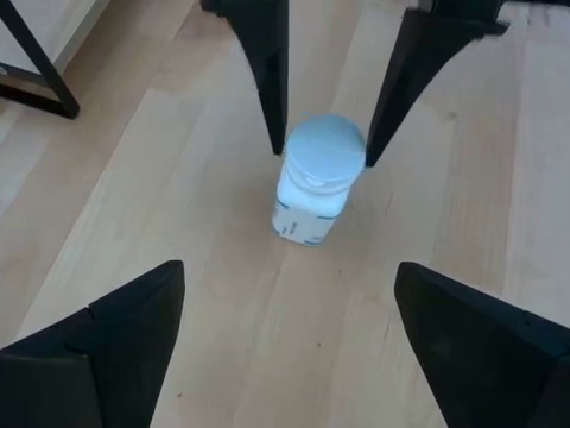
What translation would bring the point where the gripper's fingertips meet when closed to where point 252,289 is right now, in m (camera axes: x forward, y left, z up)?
(0.134, 0.023, -0.028)

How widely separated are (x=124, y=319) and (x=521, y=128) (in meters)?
0.331

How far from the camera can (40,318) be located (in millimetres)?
224

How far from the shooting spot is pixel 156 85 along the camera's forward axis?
11.61 inches

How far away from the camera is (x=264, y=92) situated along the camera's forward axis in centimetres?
18.1

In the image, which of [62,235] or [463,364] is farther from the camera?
[62,235]

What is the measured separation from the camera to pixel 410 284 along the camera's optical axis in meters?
0.101

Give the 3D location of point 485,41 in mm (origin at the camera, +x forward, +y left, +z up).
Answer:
(342, -170, 148)

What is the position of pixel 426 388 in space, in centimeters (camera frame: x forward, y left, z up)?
(23.2, -8.3, -10.3)

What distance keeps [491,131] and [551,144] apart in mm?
46

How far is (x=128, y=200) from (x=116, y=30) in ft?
0.516

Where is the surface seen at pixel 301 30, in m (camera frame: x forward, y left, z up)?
(0.329, -0.013, 0.156)

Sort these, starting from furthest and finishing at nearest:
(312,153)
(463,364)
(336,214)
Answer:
(336,214)
(312,153)
(463,364)

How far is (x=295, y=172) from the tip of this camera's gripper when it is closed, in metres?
0.090

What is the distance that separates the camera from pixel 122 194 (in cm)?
25.9

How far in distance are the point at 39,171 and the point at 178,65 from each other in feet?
0.437

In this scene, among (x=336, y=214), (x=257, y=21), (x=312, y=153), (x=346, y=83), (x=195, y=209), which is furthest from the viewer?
(x=346, y=83)

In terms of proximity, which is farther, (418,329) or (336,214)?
(336,214)

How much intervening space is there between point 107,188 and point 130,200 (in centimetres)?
1.9

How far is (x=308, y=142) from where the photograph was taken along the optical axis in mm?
190

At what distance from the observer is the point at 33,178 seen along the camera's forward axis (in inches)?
10.11

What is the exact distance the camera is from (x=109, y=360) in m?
0.064

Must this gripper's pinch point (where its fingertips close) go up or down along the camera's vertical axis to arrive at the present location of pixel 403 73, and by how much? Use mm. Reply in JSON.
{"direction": "up", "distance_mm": 79}

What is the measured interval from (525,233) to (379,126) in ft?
0.532

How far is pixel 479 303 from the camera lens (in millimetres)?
81

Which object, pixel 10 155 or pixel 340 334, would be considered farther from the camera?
pixel 10 155

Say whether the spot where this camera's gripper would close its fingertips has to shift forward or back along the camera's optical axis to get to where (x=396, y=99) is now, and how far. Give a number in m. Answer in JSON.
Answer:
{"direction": "forward", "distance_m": 0.064}
